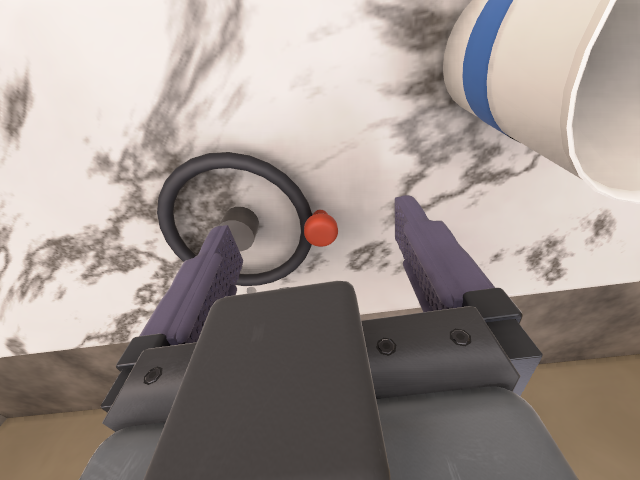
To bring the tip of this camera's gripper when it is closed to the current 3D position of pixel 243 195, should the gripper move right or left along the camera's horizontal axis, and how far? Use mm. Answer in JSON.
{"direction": "left", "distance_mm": 51}

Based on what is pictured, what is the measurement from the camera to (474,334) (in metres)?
0.064

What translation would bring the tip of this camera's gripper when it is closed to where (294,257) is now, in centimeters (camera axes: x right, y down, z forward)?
(-1.6, 1.9, 4.6)

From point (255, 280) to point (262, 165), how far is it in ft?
0.315

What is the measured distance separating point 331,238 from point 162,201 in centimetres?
11.3

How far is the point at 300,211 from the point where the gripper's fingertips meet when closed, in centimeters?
2.8

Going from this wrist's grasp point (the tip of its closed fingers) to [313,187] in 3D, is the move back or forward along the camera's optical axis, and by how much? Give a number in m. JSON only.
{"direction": "forward", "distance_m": 0.029}

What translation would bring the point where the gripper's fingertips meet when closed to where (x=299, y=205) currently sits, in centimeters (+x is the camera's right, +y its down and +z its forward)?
(-1.0, -1.8, 2.0)

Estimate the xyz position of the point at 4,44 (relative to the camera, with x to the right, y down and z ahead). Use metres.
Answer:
(-0.165, -0.102, 0.139)

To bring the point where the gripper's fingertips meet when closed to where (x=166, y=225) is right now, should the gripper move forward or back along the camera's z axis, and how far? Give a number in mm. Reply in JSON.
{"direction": "forward", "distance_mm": 26}

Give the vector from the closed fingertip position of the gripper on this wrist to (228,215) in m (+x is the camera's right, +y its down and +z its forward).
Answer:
(-0.060, -0.012, 0.026)

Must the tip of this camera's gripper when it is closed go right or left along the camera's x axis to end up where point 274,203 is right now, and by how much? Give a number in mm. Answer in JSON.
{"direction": "left", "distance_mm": 29}

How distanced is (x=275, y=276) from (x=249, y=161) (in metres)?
0.093

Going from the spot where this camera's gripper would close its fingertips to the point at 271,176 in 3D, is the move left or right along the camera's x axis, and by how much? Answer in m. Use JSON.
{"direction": "left", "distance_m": 0.027}

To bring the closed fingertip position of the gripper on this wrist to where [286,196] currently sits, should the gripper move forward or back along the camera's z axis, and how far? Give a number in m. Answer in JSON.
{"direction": "forward", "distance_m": 0.033}

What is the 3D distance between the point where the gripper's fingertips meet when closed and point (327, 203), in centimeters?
4.3

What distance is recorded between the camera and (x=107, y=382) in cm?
175.2

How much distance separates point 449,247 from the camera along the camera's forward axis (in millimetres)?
105

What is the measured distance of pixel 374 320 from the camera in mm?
72

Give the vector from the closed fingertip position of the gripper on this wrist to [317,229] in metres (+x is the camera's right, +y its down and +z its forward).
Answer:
(0.002, -0.001, 0.008)
